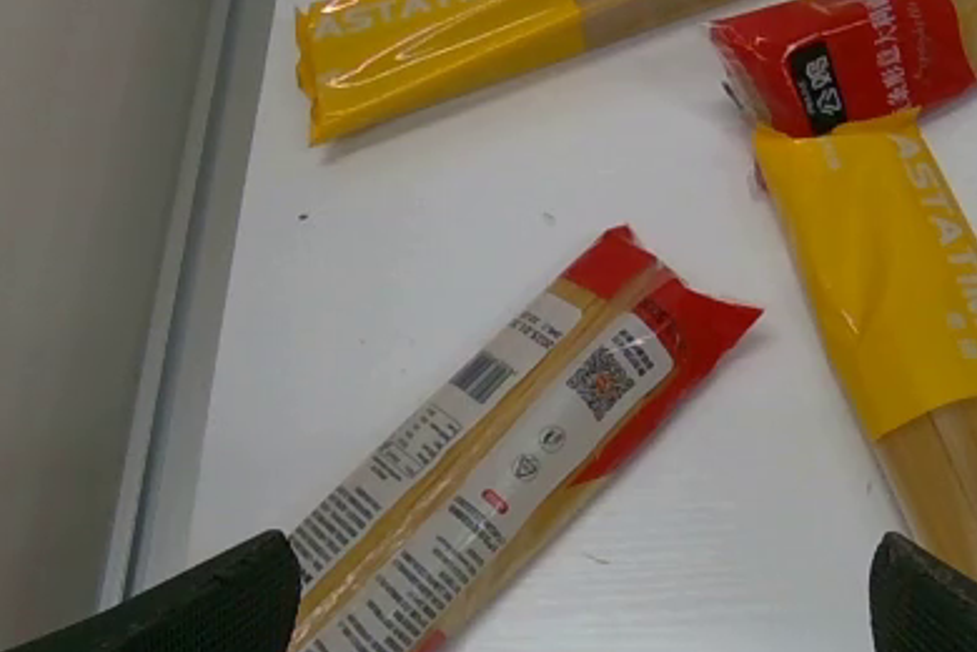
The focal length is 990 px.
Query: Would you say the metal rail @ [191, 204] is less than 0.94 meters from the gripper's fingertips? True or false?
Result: true
